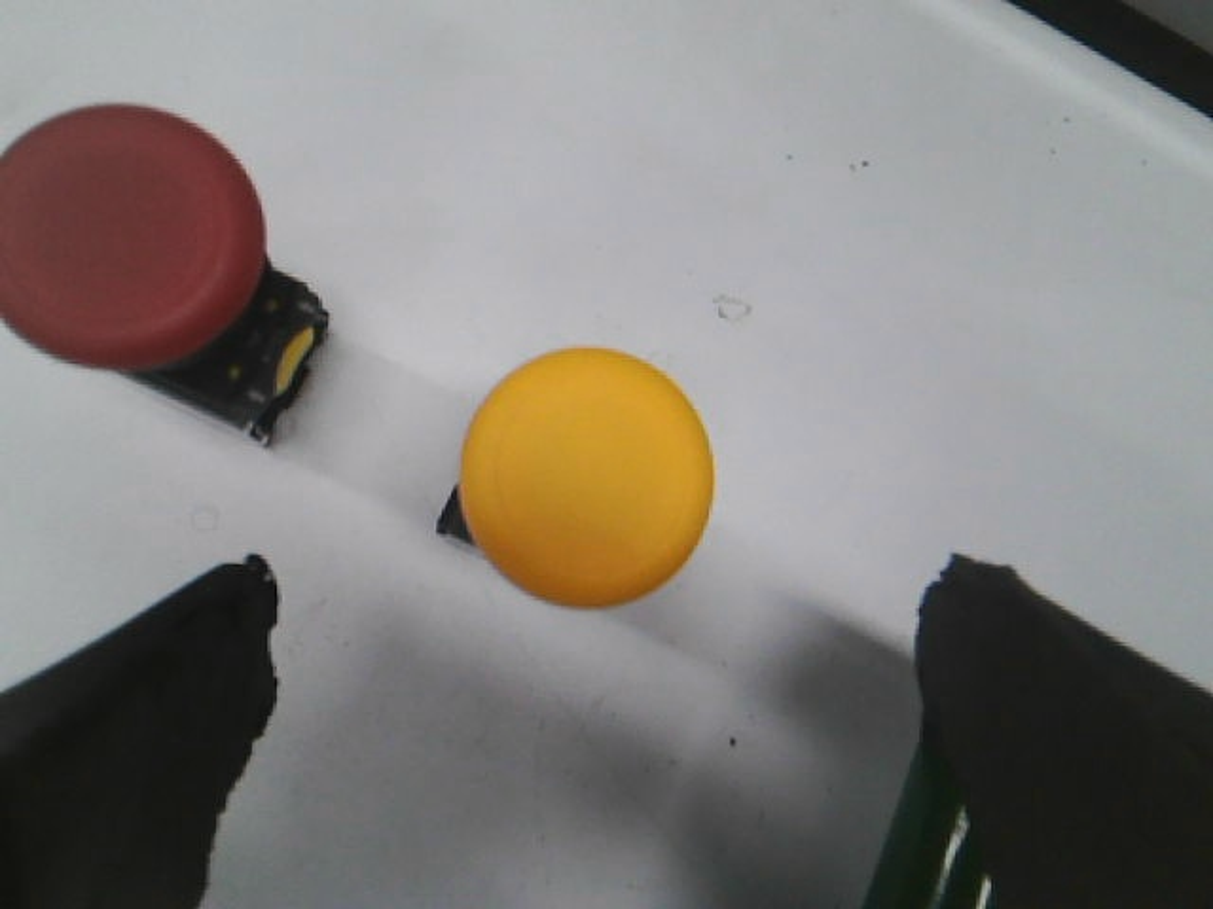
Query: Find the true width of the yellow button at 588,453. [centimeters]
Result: approximately 3.8 centimeters
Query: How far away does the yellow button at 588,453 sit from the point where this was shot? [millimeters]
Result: approximately 138 millimeters
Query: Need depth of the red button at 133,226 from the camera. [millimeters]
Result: approximately 132 millimeters
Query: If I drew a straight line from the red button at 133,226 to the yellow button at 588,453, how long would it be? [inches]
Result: approximately 2.8 inches
